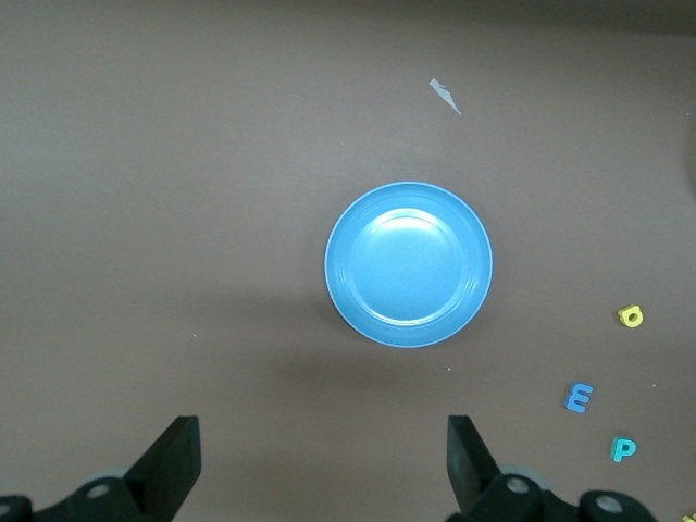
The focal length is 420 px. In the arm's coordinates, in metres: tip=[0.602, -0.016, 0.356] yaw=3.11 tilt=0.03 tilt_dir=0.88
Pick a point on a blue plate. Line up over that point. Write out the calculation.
Blue plate: at (408, 265)
Going straight down, the gripper lands at: (349, 284)
Gap right in the picture ~ 0.072 m
Gap up in the picture ~ 0.019 m
Picture right, in the arm's axes = (cos(yaw), sin(yaw)) = (cos(3.11), sin(3.11)) = (-1.000, 0.032)
Picture up, in the arm's axes = (-sin(yaw), cos(yaw)) = (-0.032, -1.000)
Move = gap right * picture right + gap up * picture up = 0.072 * (-1.000, 0.032) + 0.019 * (-0.032, -1.000) = (-0.073, -0.017) m
Target = tip + move = (0.602, -0.016) + (-0.073, -0.017) = (0.529, -0.033) m
Distance to move = sqrt((-0.073)**2 + (-0.017)**2) = 0.075 m
Lined up already (within 0.02 m)? 0.075 >= 0.02, so no
